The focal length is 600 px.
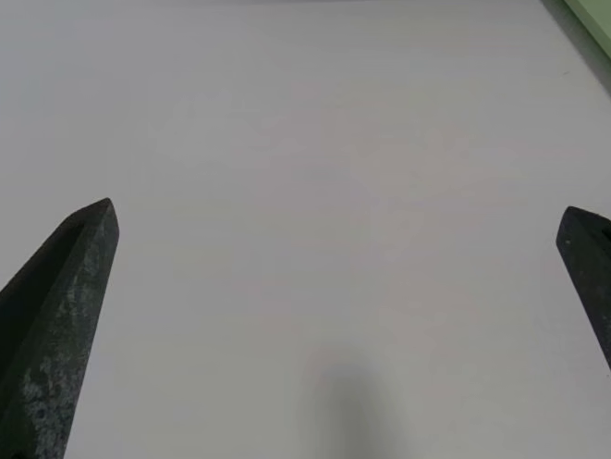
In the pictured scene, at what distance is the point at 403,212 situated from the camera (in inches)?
10.07

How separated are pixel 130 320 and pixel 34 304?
0.134 m

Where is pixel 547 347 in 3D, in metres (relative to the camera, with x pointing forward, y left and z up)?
(0.206, -0.083, -0.041)

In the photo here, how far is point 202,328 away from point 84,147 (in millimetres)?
134

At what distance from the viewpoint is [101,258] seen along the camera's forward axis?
0.111 m

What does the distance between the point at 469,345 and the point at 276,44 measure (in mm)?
234

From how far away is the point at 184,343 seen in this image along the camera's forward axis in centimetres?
21.0

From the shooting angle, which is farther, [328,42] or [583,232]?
[328,42]

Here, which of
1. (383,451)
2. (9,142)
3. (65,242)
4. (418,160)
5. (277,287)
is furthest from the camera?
(9,142)

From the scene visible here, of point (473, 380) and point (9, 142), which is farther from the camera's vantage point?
point (9, 142)

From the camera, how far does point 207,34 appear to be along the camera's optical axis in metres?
0.380

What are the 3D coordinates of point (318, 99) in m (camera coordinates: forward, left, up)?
(0.321, -0.007, 0.069)

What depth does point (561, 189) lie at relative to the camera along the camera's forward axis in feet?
0.865

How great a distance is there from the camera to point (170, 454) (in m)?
0.181

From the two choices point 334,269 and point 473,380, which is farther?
point 334,269

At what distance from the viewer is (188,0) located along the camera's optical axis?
41.8cm

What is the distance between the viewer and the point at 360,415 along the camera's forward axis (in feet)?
0.622

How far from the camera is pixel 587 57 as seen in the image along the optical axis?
0.344 m

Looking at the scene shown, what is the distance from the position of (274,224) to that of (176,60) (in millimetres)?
158

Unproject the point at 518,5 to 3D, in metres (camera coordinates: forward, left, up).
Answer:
(0.396, -0.140, 0.147)

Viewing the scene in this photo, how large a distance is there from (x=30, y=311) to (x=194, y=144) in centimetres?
21.6

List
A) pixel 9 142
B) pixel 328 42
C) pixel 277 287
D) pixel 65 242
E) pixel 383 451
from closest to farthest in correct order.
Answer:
pixel 65 242 < pixel 383 451 < pixel 277 287 < pixel 9 142 < pixel 328 42

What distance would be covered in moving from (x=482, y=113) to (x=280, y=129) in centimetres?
10.4
